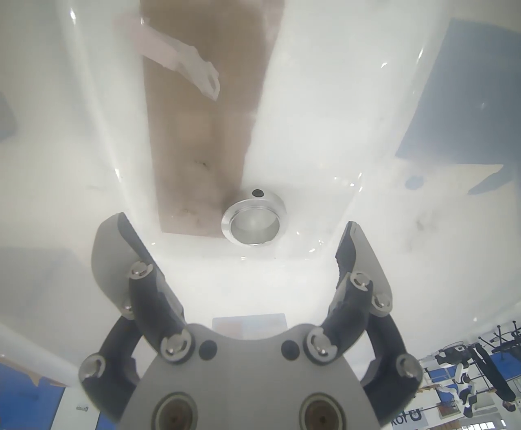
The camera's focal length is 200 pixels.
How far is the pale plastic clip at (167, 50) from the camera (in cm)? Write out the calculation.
Physical size ≈ 5.3 cm
Opposite edges: (118, 19), (219, 83)
Size in the image = √((219 - 118)² + (83 - 19)²) = 120 px
Distance = focal length · physical size / size in the image = 200 · 5.3 / 120 = 8.8 cm
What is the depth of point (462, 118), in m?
0.11
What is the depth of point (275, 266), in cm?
20.4
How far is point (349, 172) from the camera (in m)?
0.14
